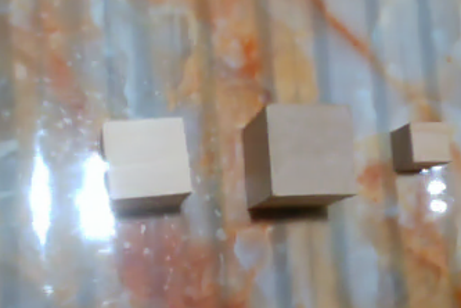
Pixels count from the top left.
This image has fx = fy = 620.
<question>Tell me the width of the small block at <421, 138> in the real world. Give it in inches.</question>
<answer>Just about 1.6 inches.</answer>
